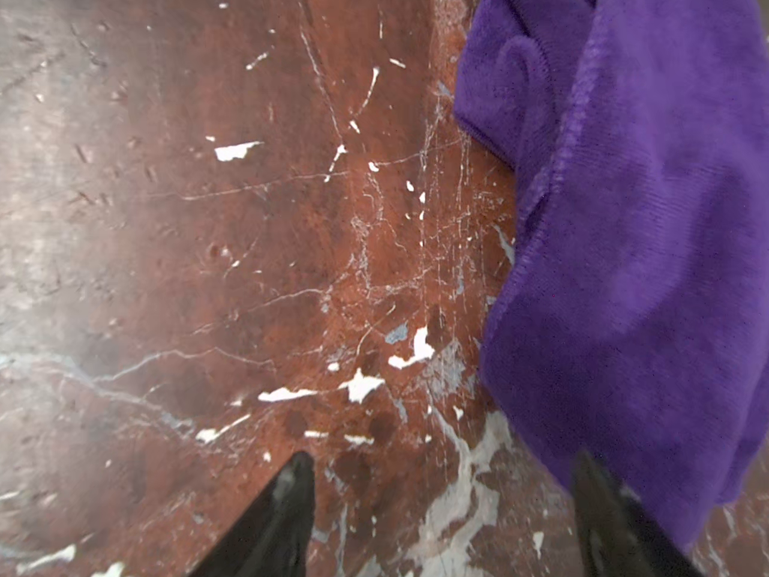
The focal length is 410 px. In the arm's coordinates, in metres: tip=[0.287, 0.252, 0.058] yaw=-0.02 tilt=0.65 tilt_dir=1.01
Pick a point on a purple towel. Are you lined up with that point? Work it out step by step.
Purple towel: pixel (619, 95)
Where the gripper would land if lowered straight down: (381, 403)
Gap right in the picture ≈ 0.058 m
Gap up in the picture ≈ 0.091 m
Picture right, in the arm's axes = (cos(yaw), sin(yaw)) = (cos(-0.02), sin(-0.02)) = (1.000, -0.020)
Picture up, in the arm's axes = (-sin(yaw), cos(yaw)) = (0.020, 1.000)
Move = gap right × picture right + gap up × picture up = 0.058 × (1.000, -0.020) + 0.091 × (0.020, 1.000) = (0.060, 0.090) m
New position = tip + move = (0.287, 0.252) + (0.060, 0.090) = (0.347, 0.342) m
Distance to move = √(0.060² + 0.090²) = 0.108 m
Lined up (within 0.02 m)? 0.108 ≥ 0.02, so no
